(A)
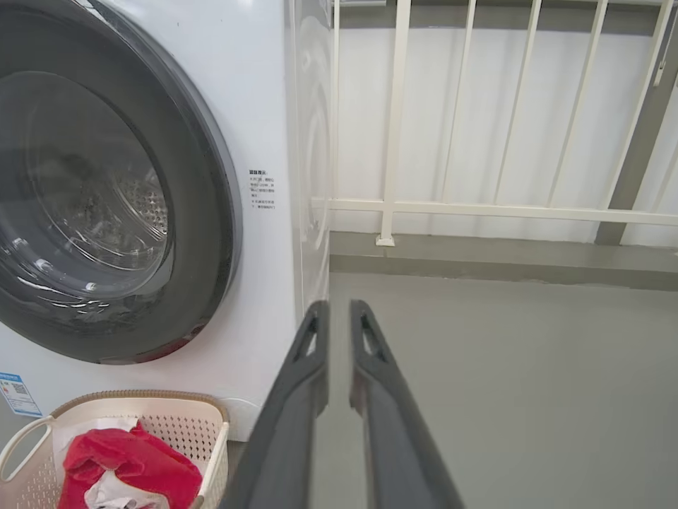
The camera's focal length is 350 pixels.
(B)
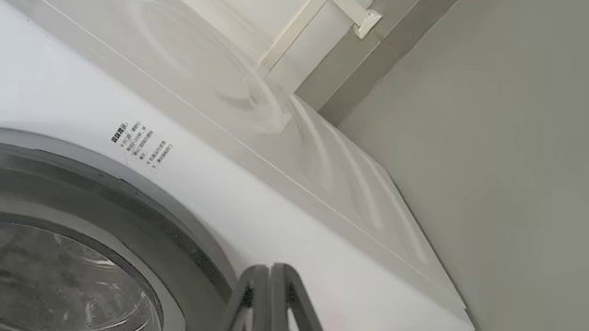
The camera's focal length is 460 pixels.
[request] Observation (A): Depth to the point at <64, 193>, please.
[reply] Its depth is about 20.3 inches.
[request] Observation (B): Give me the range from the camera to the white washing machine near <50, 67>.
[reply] Looks like 14.9 inches.
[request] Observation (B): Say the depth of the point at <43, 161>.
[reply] The camera is 14.4 inches from the point at <43, 161>.
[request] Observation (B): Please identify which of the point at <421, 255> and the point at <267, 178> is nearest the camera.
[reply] It looks like the point at <267, 178> is nearer.
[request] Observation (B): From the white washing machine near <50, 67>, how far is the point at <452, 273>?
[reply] Just about 23.8 inches.
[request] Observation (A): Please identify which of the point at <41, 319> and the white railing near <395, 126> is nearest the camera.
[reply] It looks like the point at <41, 319> is nearer.
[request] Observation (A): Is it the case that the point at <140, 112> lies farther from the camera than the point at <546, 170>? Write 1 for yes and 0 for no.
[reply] 0
